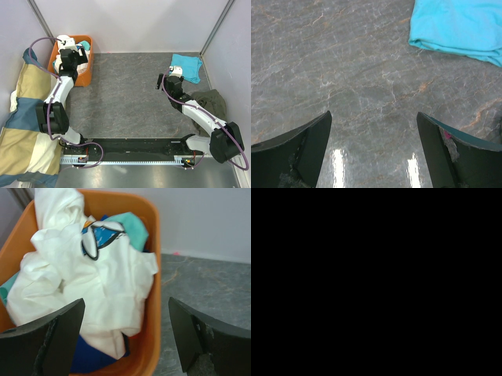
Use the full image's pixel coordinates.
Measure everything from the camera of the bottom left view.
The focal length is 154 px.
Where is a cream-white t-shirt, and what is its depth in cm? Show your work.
Location: (106, 289)
Edges: (26, 253), (150, 289)
Size in pixels = √((150 - 26)² + (289 - 253)²) = 129 px
Real size ≈ 24.2 cm
Depth = focal length × real size / size in pixels = 154 × 24.2 / 129 = 28.9 cm
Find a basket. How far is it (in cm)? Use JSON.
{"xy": [156, 282], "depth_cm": 24.8}
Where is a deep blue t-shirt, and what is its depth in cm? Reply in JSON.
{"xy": [88, 360], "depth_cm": 29.1}
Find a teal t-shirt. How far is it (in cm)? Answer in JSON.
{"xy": [135, 227], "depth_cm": 32.8}
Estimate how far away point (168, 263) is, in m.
0.464
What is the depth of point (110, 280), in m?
0.282
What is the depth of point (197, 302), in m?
0.411
